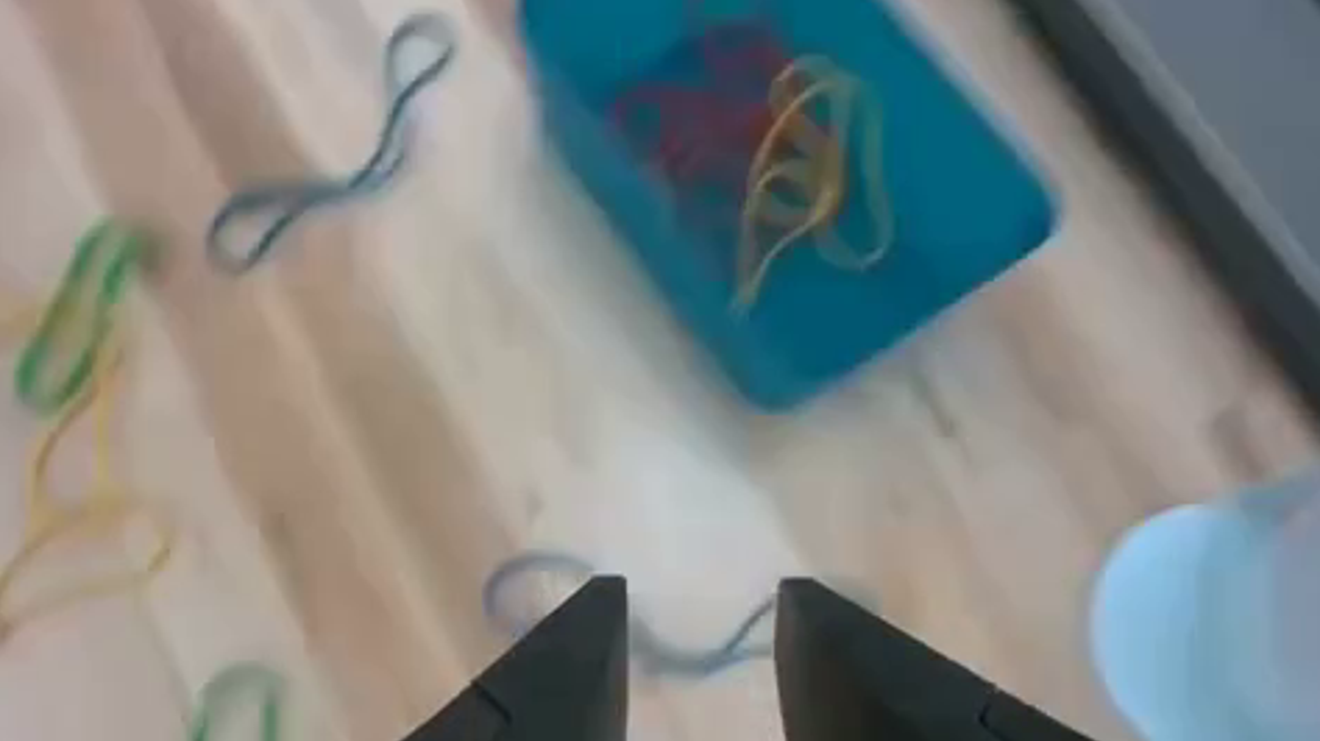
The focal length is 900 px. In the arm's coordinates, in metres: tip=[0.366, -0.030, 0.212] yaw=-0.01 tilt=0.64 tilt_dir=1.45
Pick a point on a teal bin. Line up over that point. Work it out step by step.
Teal bin: pixel (611, 32)
Where the gripper would land: (598, 675)
Offset right in the image ~ 0.001 m
Offset up in the image ~ 0.255 m
Image right, in the arm's axes = (cos(yaw), sin(yaw)) = (cos(-0.01), sin(-0.01)) = (1.000, -0.010)
Image up, in the arm's axes = (-sin(yaw), cos(yaw)) = (0.010, 1.000)
Move = offset right * image right + offset up * image up = 0.001 * (1.000, -0.010) + 0.255 * (0.010, 1.000) = (0.004, 0.255) m
Goal = tip + move = (0.366, -0.030) + (0.004, 0.255) = (0.370, 0.225) m
Length of the move = sqrt(0.004**2 + 0.255**2) = 0.255 m
Lined up to begin with (within 0.02 m)? 0.255 >= 0.02, so no
